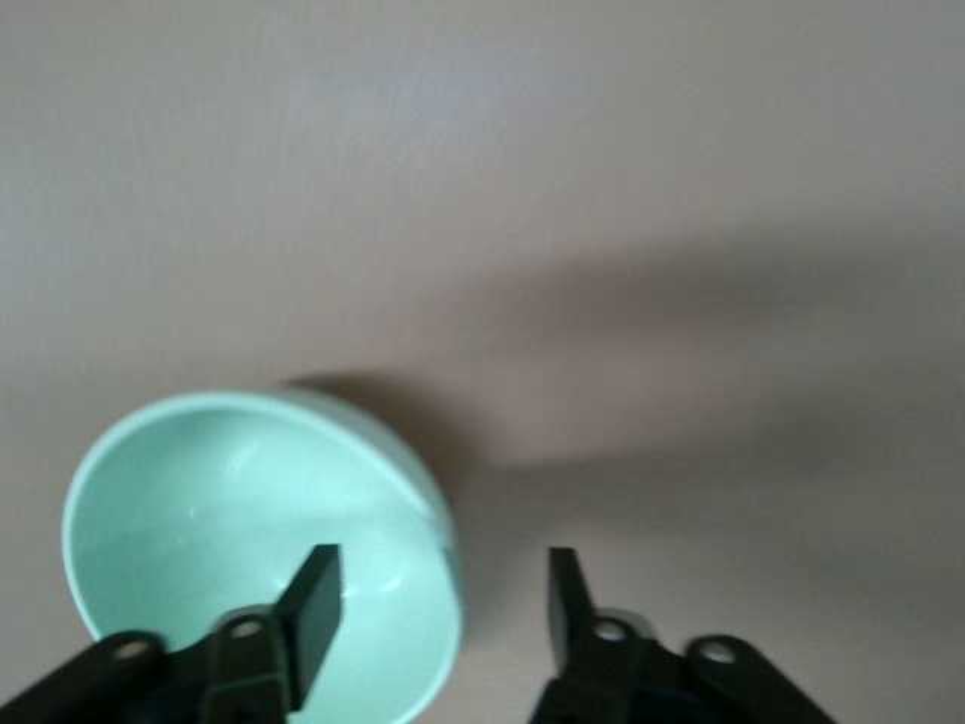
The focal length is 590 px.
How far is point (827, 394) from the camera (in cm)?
19.9
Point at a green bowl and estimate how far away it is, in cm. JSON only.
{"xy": [202, 498], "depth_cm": 23.1}
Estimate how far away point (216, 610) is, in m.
0.232
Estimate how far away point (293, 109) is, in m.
0.196
